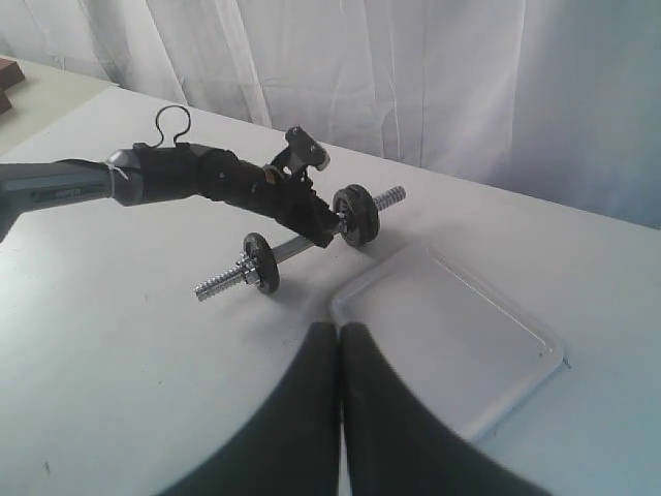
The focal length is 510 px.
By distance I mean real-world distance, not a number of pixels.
Give an estimate of the distance between the spot at pixel [61, 397] and the spot at pixel [279, 414]. Roughly 71 centimetres.
In this picture, how far from the camera is the spot at pixel [230, 405]? Roughly 64 centimetres.
i need the depth for the spot at pixel [279, 414] Roughly 8 centimetres.
which of the spot at pixel [77, 33] and the spot at pixel [341, 246] does the camera see from farther away The spot at pixel [77, 33].
What is the depth value of the spot at pixel [229, 329]? Roughly 72 centimetres.
distance from camera to the spot at pixel [608, 169]? Roughly 76 centimetres.
Estimate the camera's range to the spot at pixel [61, 397]. Roughly 68 centimetres.
Next, the distance between the spot at pixel [341, 246] and the spot at pixel [608, 169]. Roughly 41 centimetres.
